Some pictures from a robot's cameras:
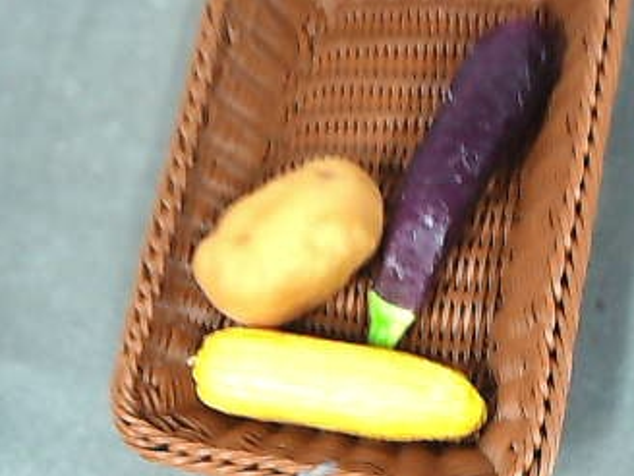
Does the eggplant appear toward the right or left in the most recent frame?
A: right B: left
A: right
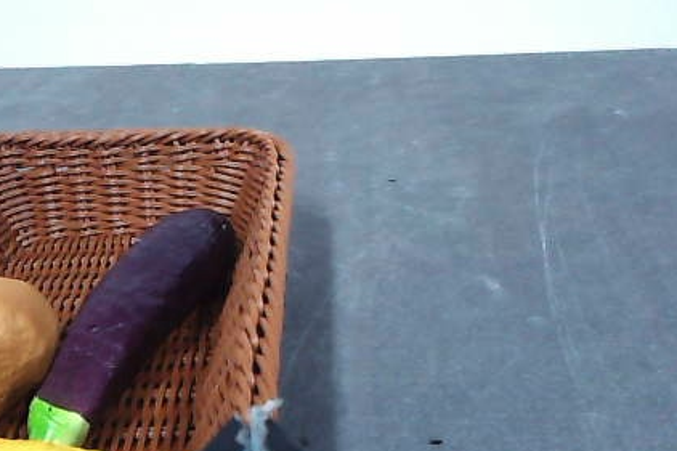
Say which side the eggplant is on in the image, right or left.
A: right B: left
B: left
